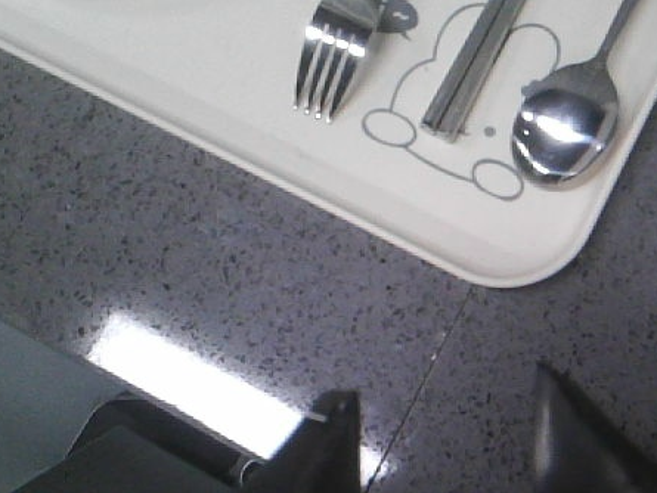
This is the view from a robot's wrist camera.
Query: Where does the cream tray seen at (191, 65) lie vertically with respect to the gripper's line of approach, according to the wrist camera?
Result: 34 millimeters up
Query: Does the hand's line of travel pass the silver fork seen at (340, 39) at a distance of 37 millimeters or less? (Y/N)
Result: N
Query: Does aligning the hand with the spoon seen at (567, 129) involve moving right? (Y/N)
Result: Y
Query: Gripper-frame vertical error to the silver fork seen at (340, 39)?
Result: 45 millimeters up
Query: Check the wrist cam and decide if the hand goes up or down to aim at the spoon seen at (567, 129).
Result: up
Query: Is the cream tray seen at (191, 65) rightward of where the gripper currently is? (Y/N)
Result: N
